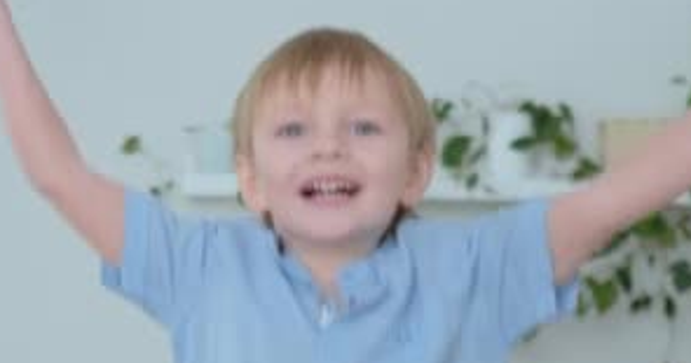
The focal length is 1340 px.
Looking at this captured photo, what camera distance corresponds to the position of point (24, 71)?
1.17 metres

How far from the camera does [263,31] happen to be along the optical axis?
244cm

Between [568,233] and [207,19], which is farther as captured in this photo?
[207,19]

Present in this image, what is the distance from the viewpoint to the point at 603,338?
2411 millimetres

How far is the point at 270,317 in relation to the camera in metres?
1.15

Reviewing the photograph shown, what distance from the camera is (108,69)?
7.98ft

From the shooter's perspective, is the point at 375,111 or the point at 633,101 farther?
the point at 633,101

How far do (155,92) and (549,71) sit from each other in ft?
2.32

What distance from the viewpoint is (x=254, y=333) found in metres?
1.14

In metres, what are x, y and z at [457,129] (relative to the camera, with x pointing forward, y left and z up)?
(2.41, -0.20, 0.09)

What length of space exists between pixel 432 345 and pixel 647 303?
1.31 metres

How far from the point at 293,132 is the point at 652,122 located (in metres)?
1.24

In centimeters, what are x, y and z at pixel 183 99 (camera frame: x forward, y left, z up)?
(243, 29, 15)

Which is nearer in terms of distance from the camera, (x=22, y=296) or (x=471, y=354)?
(x=471, y=354)

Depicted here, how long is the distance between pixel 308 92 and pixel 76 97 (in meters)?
1.30

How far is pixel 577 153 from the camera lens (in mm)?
2398

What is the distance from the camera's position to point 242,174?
129 centimetres

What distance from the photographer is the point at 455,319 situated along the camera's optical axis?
116 centimetres

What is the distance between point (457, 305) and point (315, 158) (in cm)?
18

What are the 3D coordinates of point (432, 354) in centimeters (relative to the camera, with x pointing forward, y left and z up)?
(114, -7, -15)

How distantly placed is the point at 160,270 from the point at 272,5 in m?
1.32
